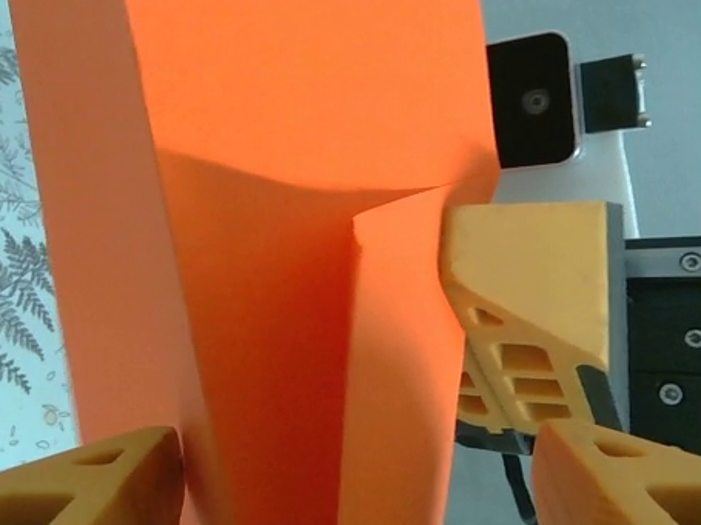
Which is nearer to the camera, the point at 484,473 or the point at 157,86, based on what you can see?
the point at 157,86

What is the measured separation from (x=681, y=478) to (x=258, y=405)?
0.179ft

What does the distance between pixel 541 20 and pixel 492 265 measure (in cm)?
63.5

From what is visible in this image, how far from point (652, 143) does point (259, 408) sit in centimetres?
64.2

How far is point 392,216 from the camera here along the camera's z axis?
0.099 m

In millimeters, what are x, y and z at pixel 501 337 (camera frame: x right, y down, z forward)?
(28, 14, 113)

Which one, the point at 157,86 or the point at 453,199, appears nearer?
the point at 157,86

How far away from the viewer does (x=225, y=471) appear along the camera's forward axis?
8.5cm

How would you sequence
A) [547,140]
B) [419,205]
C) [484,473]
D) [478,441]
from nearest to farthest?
[419,205] → [478,441] → [547,140] → [484,473]

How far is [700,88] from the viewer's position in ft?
1.980

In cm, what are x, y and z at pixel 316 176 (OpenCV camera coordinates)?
(-0.5, -1.4, 9.5)

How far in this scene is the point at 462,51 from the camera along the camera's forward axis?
0.392 ft

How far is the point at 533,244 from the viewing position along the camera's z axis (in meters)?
0.110

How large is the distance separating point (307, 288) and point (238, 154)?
0.075 feet

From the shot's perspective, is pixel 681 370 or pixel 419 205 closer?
pixel 419 205

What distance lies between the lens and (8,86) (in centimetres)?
34.5

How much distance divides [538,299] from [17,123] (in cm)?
34.1

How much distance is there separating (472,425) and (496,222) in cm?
6.2

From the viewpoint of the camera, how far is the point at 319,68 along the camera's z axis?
96 millimetres

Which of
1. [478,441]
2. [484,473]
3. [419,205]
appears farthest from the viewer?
[484,473]

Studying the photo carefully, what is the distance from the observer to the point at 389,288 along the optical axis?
0.320 feet

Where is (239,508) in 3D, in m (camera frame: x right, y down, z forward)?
(-0.016, 0.034, 0.086)

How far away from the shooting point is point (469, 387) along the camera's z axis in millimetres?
132
